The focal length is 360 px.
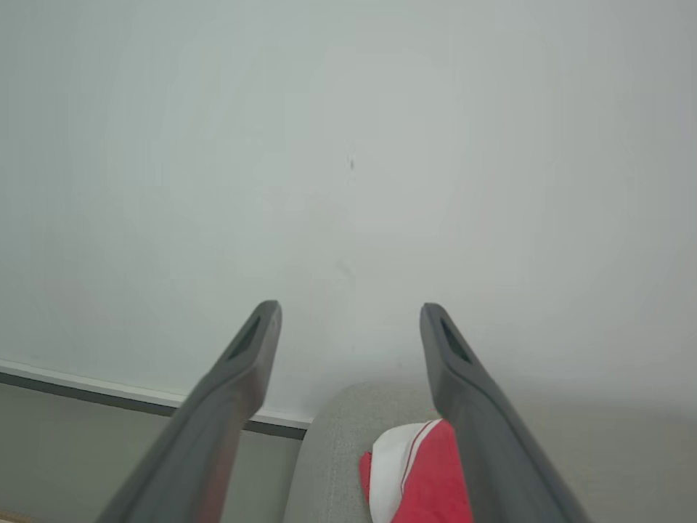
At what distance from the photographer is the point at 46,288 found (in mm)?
641

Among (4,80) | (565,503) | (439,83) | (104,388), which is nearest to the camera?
(565,503)

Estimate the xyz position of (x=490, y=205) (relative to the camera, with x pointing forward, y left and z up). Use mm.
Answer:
(456, -180, 72)

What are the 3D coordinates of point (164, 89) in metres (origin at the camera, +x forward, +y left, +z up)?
(0.463, 0.233, 0.217)

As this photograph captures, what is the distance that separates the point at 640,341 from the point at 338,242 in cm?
46.9

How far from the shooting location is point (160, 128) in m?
0.48

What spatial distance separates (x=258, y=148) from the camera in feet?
1.56

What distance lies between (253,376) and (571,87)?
0.46m

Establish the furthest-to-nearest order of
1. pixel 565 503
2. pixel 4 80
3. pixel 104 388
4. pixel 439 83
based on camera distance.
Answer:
pixel 104 388 > pixel 4 80 > pixel 439 83 > pixel 565 503

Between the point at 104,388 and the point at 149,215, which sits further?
the point at 104,388

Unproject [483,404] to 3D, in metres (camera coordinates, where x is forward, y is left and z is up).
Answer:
(0.070, -0.027, -0.029)

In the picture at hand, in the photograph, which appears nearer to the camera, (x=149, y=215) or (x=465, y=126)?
(x=465, y=126)

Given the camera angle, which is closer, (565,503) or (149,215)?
(565,503)

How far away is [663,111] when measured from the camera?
1.249 feet

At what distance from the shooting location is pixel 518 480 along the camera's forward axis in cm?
5.5

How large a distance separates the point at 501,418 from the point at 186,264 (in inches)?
22.90

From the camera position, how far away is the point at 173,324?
630mm

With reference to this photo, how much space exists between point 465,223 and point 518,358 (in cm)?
24.6

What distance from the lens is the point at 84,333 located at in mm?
677

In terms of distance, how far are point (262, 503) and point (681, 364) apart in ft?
2.42

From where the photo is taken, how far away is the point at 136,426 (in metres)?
0.73

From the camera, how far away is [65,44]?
457 mm

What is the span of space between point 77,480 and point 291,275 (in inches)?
22.22
